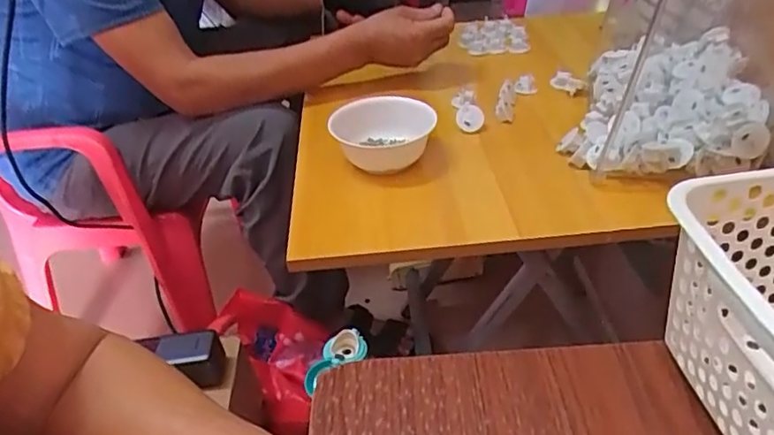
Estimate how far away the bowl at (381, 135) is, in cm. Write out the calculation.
Edge pixels: (326, 126), (436, 126)
Physical size ≈ 12.4 cm
Size in the image = 436 - 326 = 110 px
Focal length ≈ 590 px
Depth = focal length · physical size / size in the image = 590 · 12.4 / 110 = 66.5 cm
